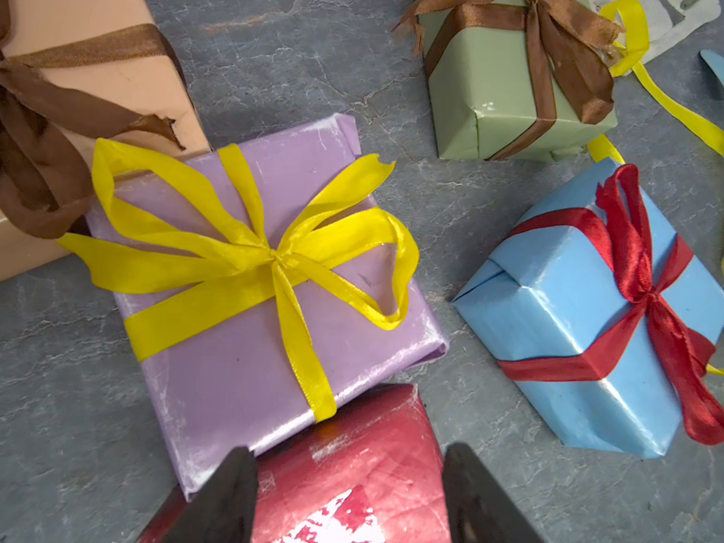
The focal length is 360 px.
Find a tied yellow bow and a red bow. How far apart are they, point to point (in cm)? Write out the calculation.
Tied yellow bow: at (236, 272), depth ≈ 16.1 cm
Red bow: at (619, 238), depth ≈ 22.6 cm
Difference in the image plane ≈ 22.1 cm
Depth difference = 22.6 − 16.1 = 6.5 cm
Total distance = √(difference in the image plane² + depth difference²) = √(22.1² + 6.5²) = 23.0 cm
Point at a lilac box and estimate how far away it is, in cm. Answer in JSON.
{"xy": [225, 391], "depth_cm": 15.6}
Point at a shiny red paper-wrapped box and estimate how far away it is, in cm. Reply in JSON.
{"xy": [350, 526], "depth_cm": 16.1}
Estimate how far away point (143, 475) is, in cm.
20.8
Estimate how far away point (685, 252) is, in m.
0.249
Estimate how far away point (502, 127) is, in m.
0.266
